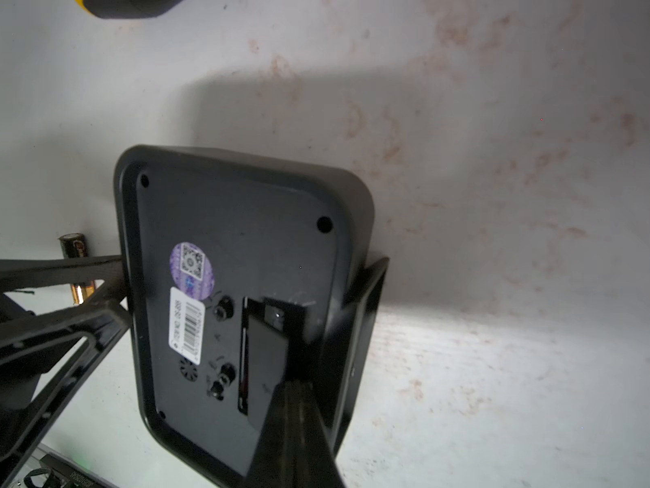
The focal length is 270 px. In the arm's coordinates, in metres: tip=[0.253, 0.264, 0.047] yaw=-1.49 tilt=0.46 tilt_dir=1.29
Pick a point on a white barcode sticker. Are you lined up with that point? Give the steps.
White barcode sticker: pixel (185, 309)
Spot straight below the gripper: (326, 328)
Offset right in the picture ≈ -0.048 m
Offset up in the picture ≈ 0.019 m
Picture right, in the arm's axes = (cos(yaw), sin(yaw)) = (cos(-1.49), sin(-1.49)) = (0.081, -0.997)
Picture up, in the arm's axes = (-sin(yaw), cos(yaw)) = (0.997, 0.081)
Move = offset right × picture right + offset up × picture up = -0.048 × (0.081, -0.997) + 0.019 × (0.997, 0.081) = (0.015, 0.049) m
New position = tip + move = (0.253, 0.264) + (0.015, 0.049) = (0.268, 0.313) m
Distance to move = √(0.015² + 0.049²) = 0.051 m
Lined up (within 0.02 m)? 0.051 ≥ 0.02, so no
